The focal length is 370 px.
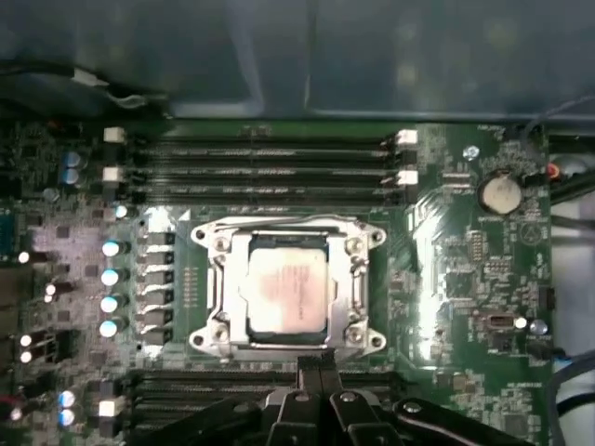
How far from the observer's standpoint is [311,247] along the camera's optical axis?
19.3 centimetres

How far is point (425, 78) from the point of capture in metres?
0.15

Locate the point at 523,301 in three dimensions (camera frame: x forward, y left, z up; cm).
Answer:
(19.7, -12.3, -4.0)

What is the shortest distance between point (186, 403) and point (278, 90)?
6.43 inches

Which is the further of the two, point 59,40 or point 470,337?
point 470,337

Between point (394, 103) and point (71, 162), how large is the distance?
0.17m

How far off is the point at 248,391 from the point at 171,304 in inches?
2.40

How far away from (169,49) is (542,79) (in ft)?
0.50

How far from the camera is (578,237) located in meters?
0.21

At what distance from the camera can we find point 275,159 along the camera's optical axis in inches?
7.77

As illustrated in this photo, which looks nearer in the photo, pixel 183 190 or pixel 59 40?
pixel 59 40

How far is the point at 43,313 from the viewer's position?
19.5cm

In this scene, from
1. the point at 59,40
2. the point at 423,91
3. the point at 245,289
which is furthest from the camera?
the point at 245,289

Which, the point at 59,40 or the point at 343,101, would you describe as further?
the point at 343,101

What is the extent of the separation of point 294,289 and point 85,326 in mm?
113

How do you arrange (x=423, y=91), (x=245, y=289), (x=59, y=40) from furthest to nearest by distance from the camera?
(x=245, y=289)
(x=423, y=91)
(x=59, y=40)

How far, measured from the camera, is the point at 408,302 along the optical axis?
197 mm

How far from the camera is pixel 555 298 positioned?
19.3cm

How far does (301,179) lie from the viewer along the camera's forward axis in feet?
0.65

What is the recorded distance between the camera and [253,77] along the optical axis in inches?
6.22

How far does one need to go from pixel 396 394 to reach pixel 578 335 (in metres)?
0.12

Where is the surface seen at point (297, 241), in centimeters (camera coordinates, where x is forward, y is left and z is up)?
(19.4, -0.1, -0.7)

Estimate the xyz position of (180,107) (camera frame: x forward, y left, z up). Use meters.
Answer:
(0.195, 0.061, 0.063)
